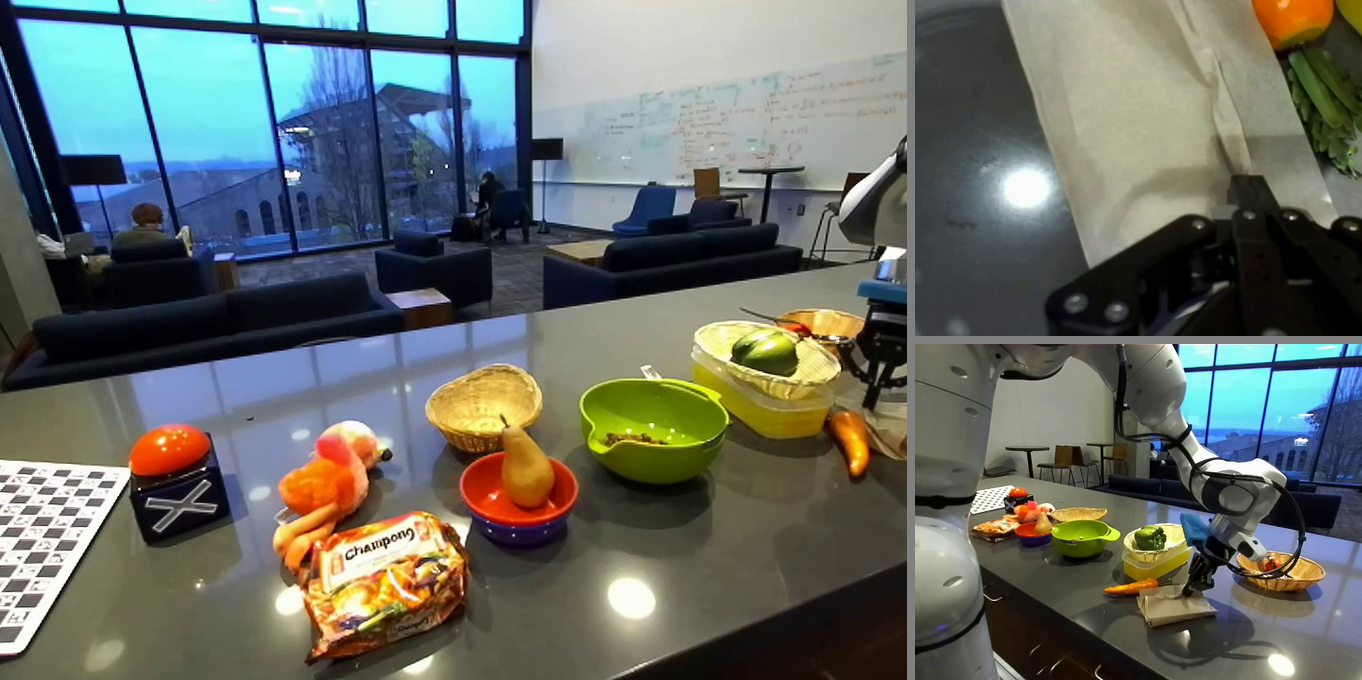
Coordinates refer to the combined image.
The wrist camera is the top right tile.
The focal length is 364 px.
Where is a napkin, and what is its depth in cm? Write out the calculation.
Pixel: (1134, 98)
Endpoints: (1049, 149), (1282, 71)
Size in pixels = √((1282 - 1049)² + (149 - 71)²) = 246 px
Physical size ≈ 11.7 cm
Depth = focal length · physical size / size in pixels = 364 · 11.7 / 246 = 17.3 cm
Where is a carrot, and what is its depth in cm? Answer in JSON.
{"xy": [1291, 10], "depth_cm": 15.9}
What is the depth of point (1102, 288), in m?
0.090
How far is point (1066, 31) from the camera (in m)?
0.181
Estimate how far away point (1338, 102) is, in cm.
17.2
